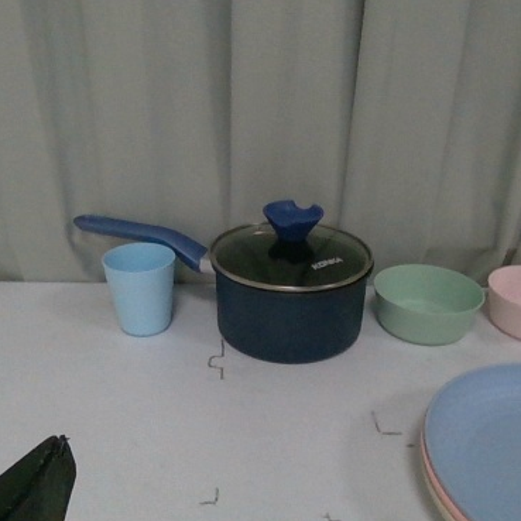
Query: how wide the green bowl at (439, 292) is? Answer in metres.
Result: 0.110 metres.
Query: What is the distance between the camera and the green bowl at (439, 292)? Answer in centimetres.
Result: 65.8 centimetres.
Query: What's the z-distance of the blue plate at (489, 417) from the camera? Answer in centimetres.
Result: 48.6 centimetres.
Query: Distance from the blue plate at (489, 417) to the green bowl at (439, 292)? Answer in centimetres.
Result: 20.8 centimetres.
